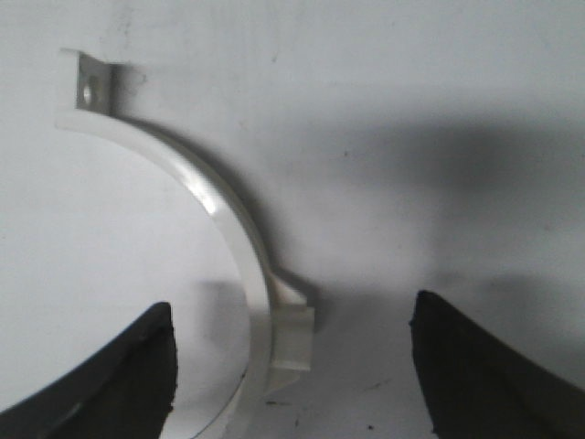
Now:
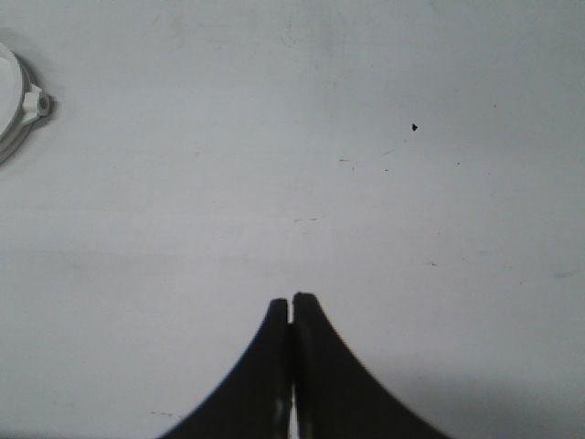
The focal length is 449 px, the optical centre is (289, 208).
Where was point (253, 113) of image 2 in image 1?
[63, 285]
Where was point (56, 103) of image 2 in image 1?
out of view
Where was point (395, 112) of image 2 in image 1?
[393, 282]
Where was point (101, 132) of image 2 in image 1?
out of view
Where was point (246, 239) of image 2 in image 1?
out of view
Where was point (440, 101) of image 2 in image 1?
[500, 252]
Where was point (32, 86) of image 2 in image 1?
out of view
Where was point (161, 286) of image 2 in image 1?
out of view
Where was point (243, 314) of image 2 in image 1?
out of view
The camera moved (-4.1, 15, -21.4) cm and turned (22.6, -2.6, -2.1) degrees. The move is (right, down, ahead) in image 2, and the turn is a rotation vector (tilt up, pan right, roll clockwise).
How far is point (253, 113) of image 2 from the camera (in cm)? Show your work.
In image 1: (63, 285)
Lens distortion: small
Corrected for the turn = (63, 285) rotated by (-22.6, 2.6, 2.1) degrees = (48, 478)
Shift in y = 478 - 113 = 365 px
Pixels from centre = 478 - 208 = 270 px
Depth = (focal length · move down - pixels from centre · move ahead) / shift = (449 · 15 - 270 · (-21.4)) / 365 = (6735 - (-5778)) / 365 = 12513 / 365 = 34.3 cm
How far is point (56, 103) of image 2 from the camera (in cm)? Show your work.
In image 1: out of view, so can't triangulate
Depth by eye ≈ 35.7 cm
